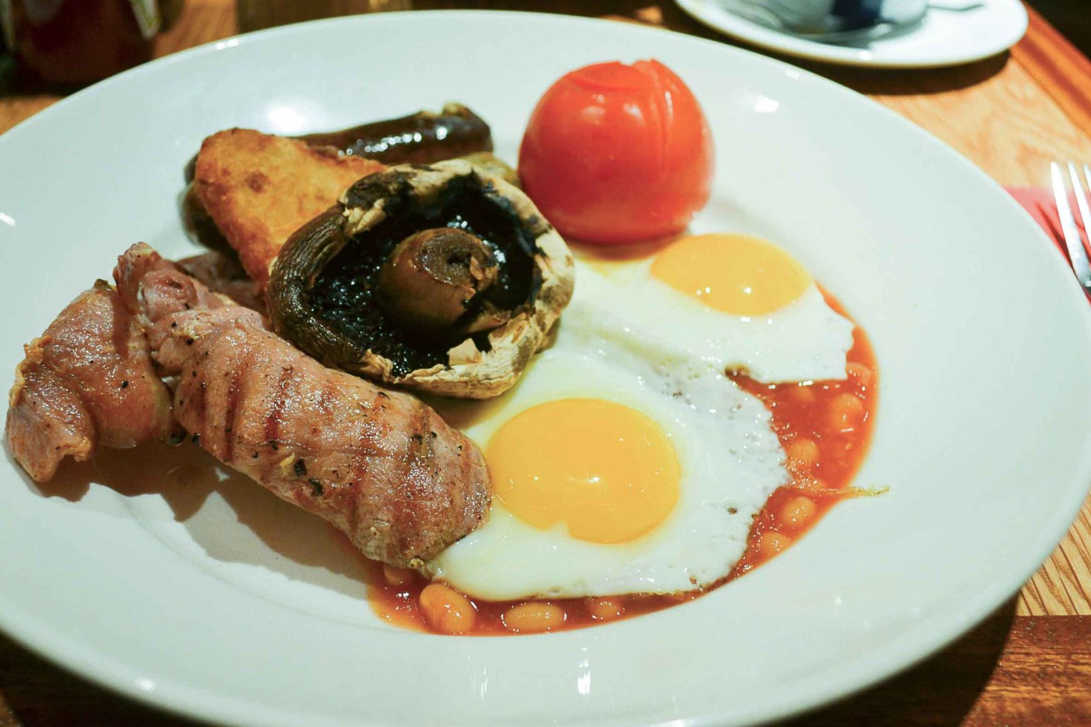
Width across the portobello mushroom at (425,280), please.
Approximately 2.8 inches.
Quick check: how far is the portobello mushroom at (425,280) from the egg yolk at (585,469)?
Approximately 2.1 inches.
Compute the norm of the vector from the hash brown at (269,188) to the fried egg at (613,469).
Approximately 4.4 inches.
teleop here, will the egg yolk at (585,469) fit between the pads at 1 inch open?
No.
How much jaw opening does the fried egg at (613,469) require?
Approximately 3.2 inches.
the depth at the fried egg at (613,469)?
Approximately 8.9 inches.
